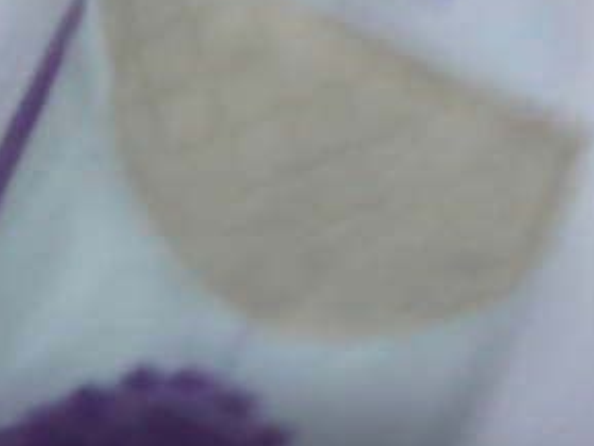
What distance separates the point at (533, 21) from the camera?
=> about 12.0 cm
What distance separates the point at (276, 317) from the camera?
=> about 8.7 cm
What distance separates the point at (212, 247) from the camera?
=> about 8.7 cm
What distance separates the point at (179, 354) from the camera?
=> about 8.5 cm
What distance separates the point at (541, 383) from the camera?
=> about 11.9 cm
What distance separates the point at (105, 253) from the camera?
=> about 8.5 cm
